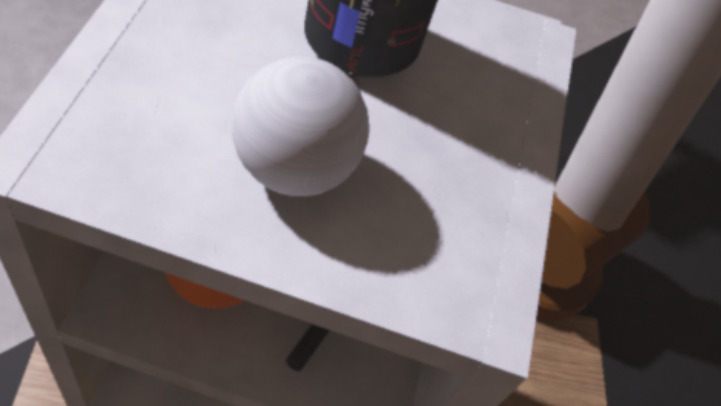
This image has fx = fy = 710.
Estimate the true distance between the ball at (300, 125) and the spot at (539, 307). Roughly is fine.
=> About 558 mm apart.
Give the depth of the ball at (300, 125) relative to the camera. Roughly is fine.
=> 264 mm.
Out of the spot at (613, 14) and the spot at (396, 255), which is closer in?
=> Pretty sure it's the spot at (396, 255).
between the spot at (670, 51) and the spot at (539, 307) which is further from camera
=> The more distant is the spot at (539, 307).
